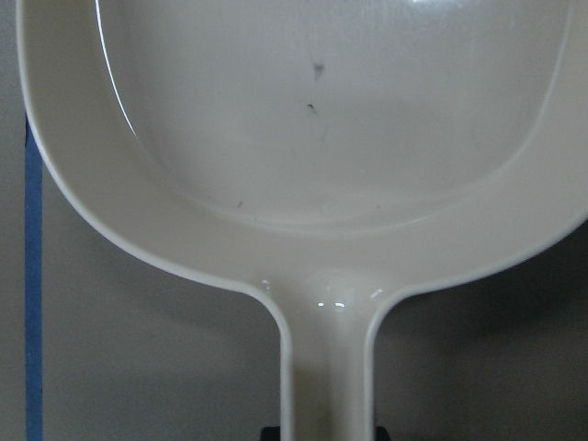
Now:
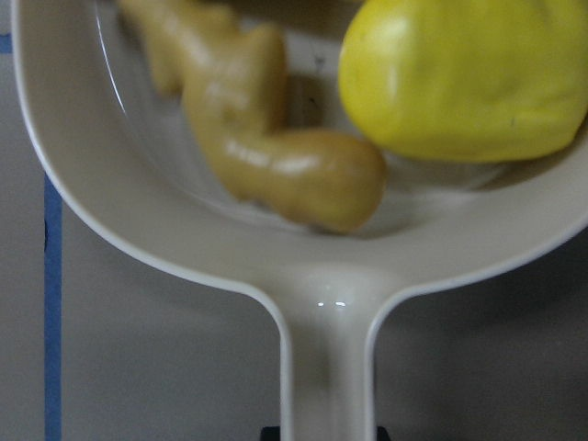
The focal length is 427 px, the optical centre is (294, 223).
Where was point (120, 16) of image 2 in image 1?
out of view
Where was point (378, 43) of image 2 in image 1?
out of view
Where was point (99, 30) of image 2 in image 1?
out of view
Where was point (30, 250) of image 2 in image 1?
[11, 146]
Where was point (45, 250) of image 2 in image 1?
[26, 145]
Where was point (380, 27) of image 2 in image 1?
out of view
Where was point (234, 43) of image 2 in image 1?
out of view
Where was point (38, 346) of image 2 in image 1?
[18, 246]
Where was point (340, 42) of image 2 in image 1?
out of view
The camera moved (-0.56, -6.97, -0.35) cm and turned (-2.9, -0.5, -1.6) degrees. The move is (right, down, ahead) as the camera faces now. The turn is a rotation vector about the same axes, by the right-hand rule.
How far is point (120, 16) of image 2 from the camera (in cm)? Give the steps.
In image 1: out of view, so can't triangulate
Estimated depth ≈ 19.5 cm
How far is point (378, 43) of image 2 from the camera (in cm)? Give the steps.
In image 1: out of view, so can't triangulate
Estimated depth ≈ 14.0 cm
